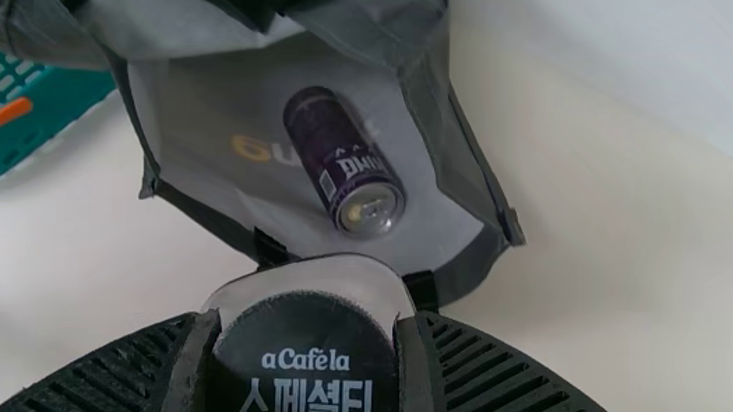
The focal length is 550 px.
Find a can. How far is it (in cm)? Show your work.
Position in the image: (360, 192)
Edge pixels: (311, 182), (371, 143)
Size in pixels = sqrt((371 - 311)^2 + (182 - 143)^2) = 72 px
Actual size: about 5.7 cm
Depth = focal length * actual size / size in pixels = 550 * 5.7 / 72 = 43.5 cm
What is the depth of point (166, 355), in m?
0.102
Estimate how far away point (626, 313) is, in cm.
42.0
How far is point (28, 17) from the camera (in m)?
0.263
